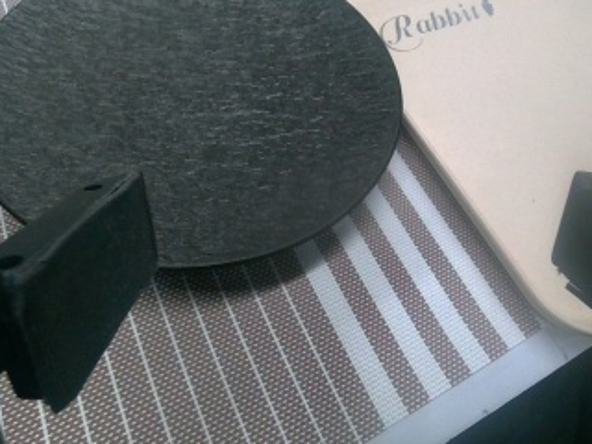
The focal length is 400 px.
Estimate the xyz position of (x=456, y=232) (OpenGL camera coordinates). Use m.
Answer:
(0.083, -0.005, -0.200)

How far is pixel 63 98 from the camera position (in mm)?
201

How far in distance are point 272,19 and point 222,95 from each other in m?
0.064

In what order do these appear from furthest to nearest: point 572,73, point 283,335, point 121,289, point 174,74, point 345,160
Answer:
point 572,73 > point 174,74 > point 345,160 > point 283,335 > point 121,289

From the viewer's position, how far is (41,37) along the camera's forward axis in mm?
212

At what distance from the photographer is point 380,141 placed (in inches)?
7.72

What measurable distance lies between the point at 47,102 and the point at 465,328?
22.2 cm

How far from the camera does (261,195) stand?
7.24 inches

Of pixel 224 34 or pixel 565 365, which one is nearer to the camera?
pixel 565 365

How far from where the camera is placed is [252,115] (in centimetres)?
20.9

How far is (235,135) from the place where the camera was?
0.203 metres

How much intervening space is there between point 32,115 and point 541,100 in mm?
284

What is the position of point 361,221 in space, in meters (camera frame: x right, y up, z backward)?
(0.033, 0.000, -0.199)

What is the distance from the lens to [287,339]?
17.0 cm

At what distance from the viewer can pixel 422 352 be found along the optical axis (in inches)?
6.74

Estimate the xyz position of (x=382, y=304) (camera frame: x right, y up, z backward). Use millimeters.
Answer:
(39, -38, -180)

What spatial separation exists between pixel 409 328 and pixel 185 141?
13.8cm

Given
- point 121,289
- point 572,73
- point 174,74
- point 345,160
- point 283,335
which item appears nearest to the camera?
point 121,289

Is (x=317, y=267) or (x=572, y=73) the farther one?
(x=572, y=73)

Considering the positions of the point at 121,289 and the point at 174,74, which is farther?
the point at 174,74

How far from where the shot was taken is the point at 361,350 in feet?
0.558

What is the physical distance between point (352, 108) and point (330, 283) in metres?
0.093

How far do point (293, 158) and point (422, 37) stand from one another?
14.4 cm
